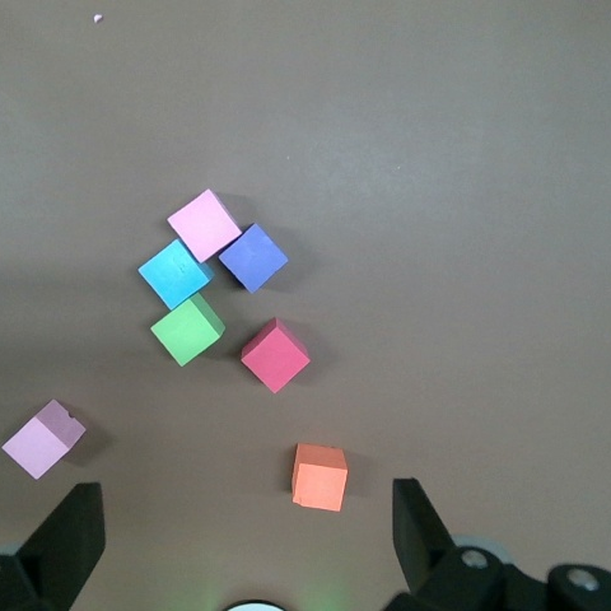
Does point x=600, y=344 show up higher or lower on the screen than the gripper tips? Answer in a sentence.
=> In the photo, point x=600, y=344 appears higher than the gripper tips.
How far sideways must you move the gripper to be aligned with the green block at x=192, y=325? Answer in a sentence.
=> Centering the tool tip on the green block at x=192, y=325 calls for a sideways translation of 0.090m to the left.
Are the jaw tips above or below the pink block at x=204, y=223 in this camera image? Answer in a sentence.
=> The jaw tips appear below the pink block at x=204, y=223 in the camera image.
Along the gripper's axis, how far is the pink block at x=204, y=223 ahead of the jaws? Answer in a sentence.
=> The approach depth from the fingertips to the pink block at x=204, y=223 is about 0.412m.
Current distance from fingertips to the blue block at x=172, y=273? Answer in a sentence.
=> Measured from the fingertips, the blue block at x=172, y=273 is 0.435m away.
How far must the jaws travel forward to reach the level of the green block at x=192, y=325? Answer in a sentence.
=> The forward distance from the fingertips along the approach axis to the green block at x=192, y=325 is 0.419m.
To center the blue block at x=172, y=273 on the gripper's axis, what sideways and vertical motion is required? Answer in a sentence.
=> Aligning the claw with the blue block at x=172, y=273 in the gripper frame takes 0.112m to the left and 0.052m up.
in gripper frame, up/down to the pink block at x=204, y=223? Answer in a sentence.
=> The tool-frame vertical offset from the gripper line to the pink block at x=204, y=223 comes out to 0.108m up.
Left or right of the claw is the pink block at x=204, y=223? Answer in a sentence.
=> With the gripper as reference, the pink block at x=204, y=223 sits to the left.
